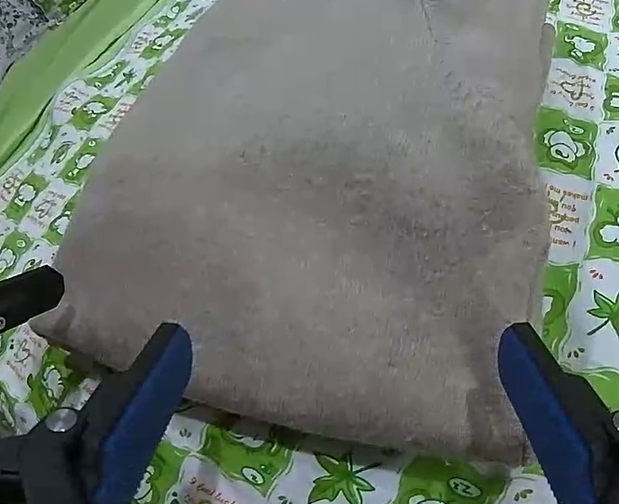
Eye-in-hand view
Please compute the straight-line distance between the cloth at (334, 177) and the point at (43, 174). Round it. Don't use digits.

twenty-six centimetres

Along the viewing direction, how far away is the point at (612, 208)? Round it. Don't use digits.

nineteen centimetres

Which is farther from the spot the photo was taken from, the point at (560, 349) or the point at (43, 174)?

the point at (43, 174)

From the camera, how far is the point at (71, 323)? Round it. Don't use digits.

nineteen centimetres

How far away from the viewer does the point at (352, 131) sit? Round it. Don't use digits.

nineteen centimetres

